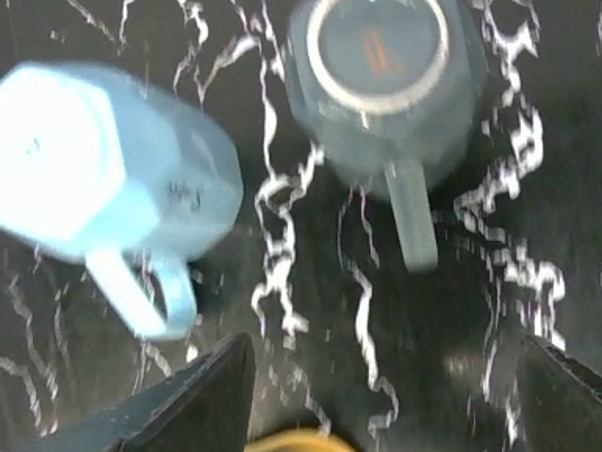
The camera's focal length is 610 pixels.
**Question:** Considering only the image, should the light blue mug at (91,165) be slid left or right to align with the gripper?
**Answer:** right

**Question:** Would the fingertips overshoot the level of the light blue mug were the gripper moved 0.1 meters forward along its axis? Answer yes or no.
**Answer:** yes

